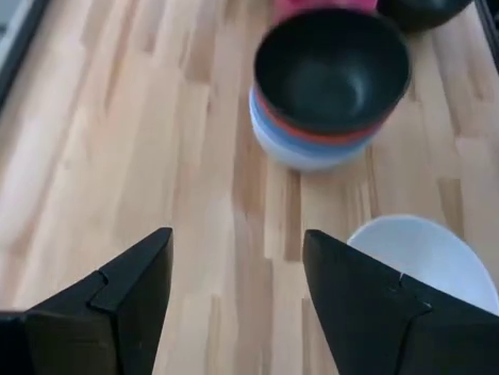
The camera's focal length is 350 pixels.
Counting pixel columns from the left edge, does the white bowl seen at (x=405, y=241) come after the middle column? Yes
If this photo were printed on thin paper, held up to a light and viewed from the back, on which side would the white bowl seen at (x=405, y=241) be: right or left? Left
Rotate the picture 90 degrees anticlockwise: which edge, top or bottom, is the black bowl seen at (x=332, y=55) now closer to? Top
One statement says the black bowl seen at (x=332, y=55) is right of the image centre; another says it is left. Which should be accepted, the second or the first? The first
